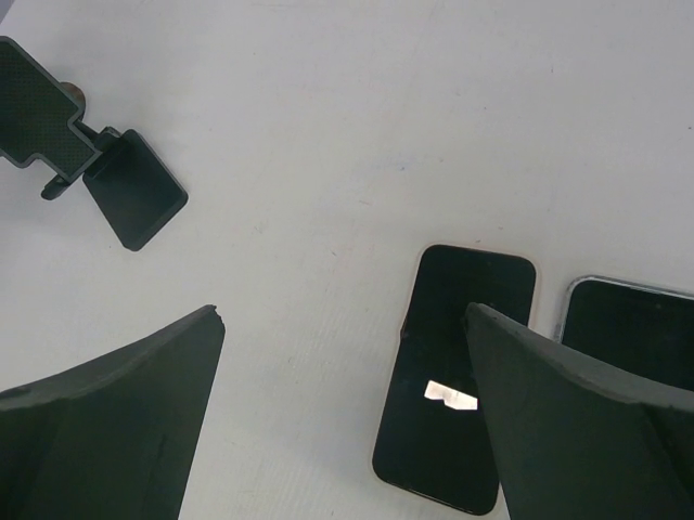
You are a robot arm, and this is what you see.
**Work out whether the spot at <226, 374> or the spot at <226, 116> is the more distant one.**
spot at <226, 116>

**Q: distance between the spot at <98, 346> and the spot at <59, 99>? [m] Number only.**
0.191

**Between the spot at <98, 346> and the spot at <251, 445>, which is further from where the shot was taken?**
spot at <98, 346>

